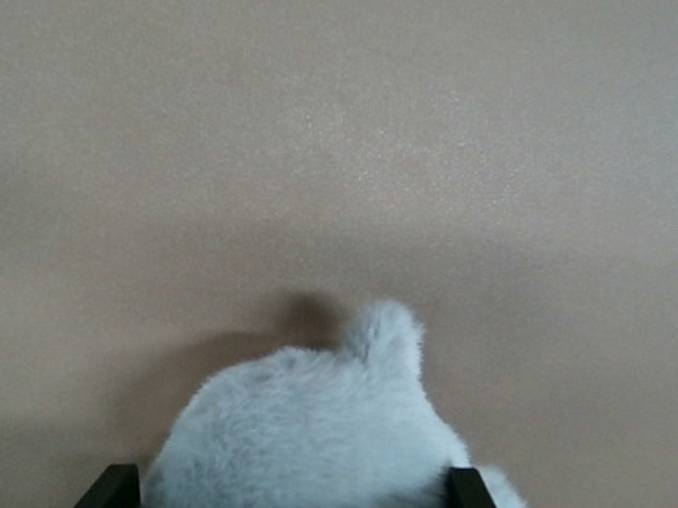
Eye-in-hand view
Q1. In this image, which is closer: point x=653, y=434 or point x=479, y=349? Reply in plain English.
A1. Point x=479, y=349 is the nearer one.

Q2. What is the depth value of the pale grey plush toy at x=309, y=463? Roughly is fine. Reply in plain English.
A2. 13cm or so.

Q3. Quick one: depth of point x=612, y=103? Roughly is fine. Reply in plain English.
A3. Maybe 21cm.

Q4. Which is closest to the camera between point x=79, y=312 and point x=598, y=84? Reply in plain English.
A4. Pretty sure it's point x=79, y=312.

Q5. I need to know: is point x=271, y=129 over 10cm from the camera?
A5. yep

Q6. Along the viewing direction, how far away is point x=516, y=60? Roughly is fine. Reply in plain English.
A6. I'd estimate 20cm.

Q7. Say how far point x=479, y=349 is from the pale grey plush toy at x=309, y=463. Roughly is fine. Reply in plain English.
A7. It's about 9cm.

